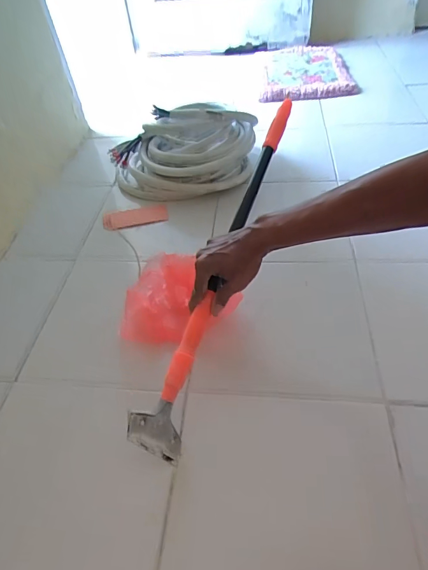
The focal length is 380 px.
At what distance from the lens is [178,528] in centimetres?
48.8

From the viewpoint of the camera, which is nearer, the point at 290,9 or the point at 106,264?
the point at 106,264

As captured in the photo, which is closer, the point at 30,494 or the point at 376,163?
the point at 30,494

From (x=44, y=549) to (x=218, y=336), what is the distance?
1.293 feet

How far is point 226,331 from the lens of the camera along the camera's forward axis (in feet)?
2.322

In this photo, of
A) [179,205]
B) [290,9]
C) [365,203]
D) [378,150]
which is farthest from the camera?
[290,9]

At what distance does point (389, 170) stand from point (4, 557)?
2.101 ft

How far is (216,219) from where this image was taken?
1032 millimetres

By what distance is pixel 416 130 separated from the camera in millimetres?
1218

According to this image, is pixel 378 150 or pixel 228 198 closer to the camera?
pixel 228 198

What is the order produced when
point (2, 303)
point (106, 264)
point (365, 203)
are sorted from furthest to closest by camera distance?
point (106, 264)
point (2, 303)
point (365, 203)

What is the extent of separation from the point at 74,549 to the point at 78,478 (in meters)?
0.081

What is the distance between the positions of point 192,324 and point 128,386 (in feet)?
0.545

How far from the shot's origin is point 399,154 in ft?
4.189

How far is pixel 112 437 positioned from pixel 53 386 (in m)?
0.149

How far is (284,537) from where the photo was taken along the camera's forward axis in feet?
1.592

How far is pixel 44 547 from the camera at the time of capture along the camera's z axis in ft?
1.523

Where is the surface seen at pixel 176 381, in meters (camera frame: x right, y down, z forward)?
(-0.052, 0.133, 0.524)

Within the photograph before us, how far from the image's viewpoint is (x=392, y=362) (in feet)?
2.341

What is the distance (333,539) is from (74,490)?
0.341 m

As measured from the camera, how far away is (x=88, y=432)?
563mm

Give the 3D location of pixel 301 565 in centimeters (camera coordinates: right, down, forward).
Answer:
(10.7, 34.2, 46.1)

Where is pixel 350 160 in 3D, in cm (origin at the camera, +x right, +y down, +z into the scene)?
(44.3, -40.4, 122.9)
